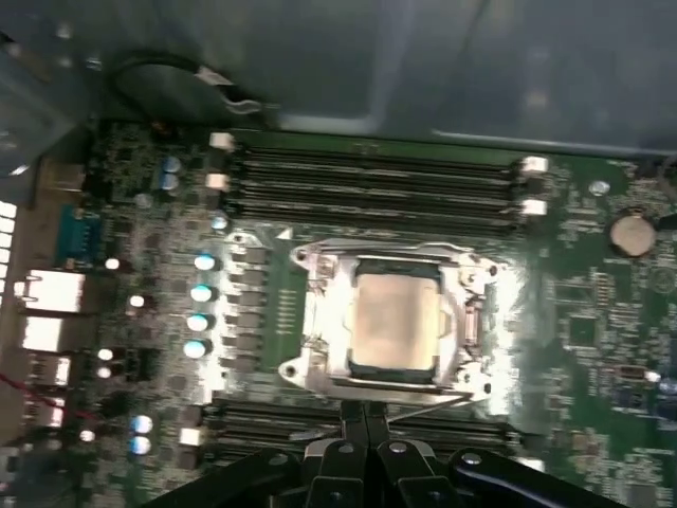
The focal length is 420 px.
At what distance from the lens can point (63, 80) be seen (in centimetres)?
15.4

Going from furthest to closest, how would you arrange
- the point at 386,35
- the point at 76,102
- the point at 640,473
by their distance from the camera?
the point at 640,473 > the point at 76,102 > the point at 386,35

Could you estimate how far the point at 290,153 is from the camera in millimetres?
209

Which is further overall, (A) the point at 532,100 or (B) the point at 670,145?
(B) the point at 670,145

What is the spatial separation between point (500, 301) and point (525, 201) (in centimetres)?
4.9

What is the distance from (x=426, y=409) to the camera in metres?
0.196

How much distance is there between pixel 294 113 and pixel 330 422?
0.149 m

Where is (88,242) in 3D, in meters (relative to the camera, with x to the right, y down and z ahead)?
(-0.121, -0.008, 0.203)

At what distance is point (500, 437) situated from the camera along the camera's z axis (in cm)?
19.3

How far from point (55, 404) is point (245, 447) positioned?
3.36 inches

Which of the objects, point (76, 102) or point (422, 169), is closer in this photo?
point (76, 102)

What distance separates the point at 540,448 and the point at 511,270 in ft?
0.276

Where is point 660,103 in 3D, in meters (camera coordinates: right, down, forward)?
(0.127, -0.061, 0.163)

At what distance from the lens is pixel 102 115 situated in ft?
0.690

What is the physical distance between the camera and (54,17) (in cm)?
13.8

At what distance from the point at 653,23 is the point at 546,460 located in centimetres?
17.9

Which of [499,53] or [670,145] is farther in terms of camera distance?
[670,145]

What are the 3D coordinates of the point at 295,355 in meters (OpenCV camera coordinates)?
(-0.019, 0.046, 0.200)

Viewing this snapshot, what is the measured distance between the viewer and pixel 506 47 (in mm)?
137

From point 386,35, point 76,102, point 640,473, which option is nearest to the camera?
point 386,35

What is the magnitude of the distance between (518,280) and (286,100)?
0.461 feet

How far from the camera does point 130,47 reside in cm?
15.5

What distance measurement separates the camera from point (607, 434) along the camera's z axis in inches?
7.73
